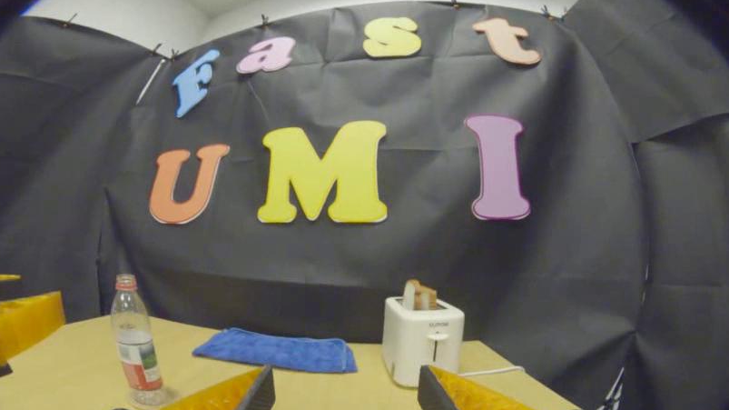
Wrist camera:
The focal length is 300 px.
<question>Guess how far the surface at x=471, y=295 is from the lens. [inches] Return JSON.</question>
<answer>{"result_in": 26.9}</answer>
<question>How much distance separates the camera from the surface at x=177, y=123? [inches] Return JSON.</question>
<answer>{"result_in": 41.6}</answer>
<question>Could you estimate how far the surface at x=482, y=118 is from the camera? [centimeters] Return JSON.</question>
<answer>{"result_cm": 75.8}</answer>
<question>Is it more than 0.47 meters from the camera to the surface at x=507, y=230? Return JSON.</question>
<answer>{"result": true}</answer>
